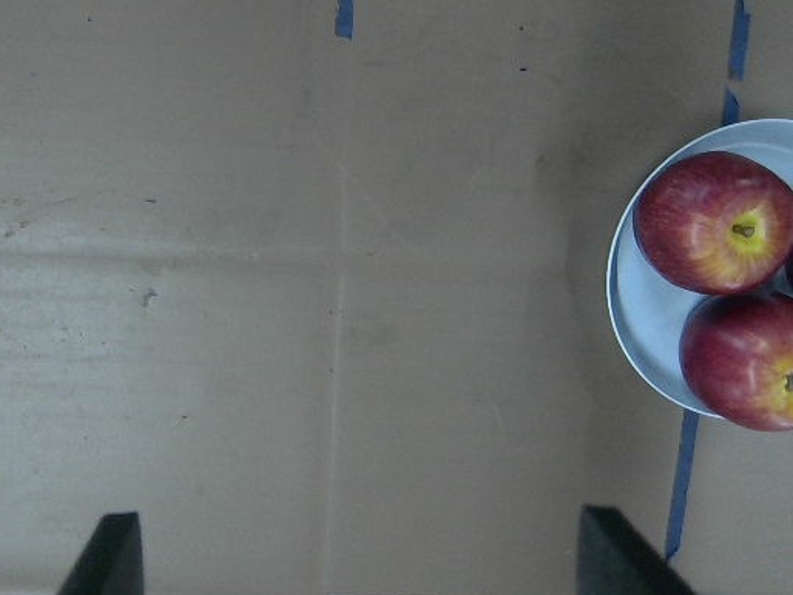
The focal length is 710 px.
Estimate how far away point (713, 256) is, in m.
0.376
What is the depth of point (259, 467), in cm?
47.1
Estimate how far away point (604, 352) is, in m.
0.457
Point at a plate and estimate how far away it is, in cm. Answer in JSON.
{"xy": [650, 307], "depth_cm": 44.8}
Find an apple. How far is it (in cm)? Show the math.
Position in the image: (712, 218)
Edges: (713, 151), (713, 293)
Size in pixels = 293 − 151 = 142 px
Actual size ≈ 7.7 cm
Distance from the camera = focal length × actual size / size in pixels = 710 × 7.7 / 142 = 38.5 cm
